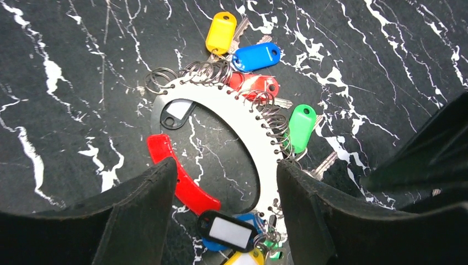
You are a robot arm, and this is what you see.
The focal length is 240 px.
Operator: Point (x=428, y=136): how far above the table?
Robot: 78 mm
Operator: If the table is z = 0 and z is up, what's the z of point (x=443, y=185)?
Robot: 97 mm
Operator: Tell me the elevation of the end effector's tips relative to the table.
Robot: 48 mm
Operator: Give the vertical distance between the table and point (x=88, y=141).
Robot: 0 mm
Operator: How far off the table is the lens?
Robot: 196 mm
